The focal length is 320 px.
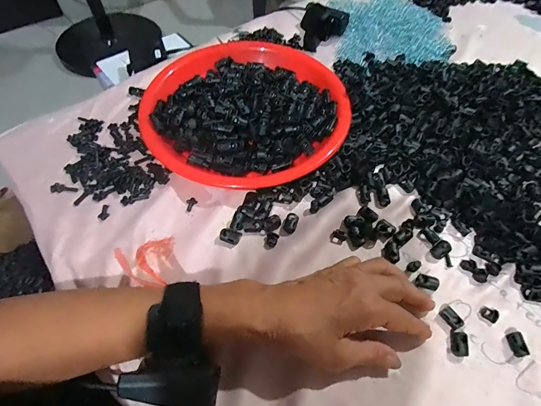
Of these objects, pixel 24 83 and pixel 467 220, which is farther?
pixel 24 83

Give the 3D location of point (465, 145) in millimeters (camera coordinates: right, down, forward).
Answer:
(233, -68, 376)

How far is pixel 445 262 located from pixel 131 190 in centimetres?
34.6

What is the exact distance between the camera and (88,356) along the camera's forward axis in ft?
0.761

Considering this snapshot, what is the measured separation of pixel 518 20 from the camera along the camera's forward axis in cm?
56.4

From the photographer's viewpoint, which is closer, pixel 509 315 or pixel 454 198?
pixel 509 315

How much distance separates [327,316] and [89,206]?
28.0 cm

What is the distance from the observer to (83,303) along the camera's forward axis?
24.0 cm

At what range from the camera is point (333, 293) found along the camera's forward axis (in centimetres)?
25.3

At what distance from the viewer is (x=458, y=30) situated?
21.67 inches

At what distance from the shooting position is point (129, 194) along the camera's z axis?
0.367 m

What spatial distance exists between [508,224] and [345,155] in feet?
0.609

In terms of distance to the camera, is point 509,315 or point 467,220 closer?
point 509,315

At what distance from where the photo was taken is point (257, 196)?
363mm

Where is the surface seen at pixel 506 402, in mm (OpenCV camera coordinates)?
(194, 163, 258)

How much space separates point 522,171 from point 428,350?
9.79 inches

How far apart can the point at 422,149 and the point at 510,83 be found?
16.7 cm

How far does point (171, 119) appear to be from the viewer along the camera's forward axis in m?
0.389

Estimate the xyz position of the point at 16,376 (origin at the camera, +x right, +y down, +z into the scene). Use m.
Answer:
(-0.161, 0.110, 0.213)

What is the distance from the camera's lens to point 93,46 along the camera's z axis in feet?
4.174

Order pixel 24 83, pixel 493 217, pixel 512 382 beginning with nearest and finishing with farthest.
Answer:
1. pixel 512 382
2. pixel 493 217
3. pixel 24 83

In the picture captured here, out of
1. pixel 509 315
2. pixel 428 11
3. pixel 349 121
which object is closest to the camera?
pixel 509 315

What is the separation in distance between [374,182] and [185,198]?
215mm
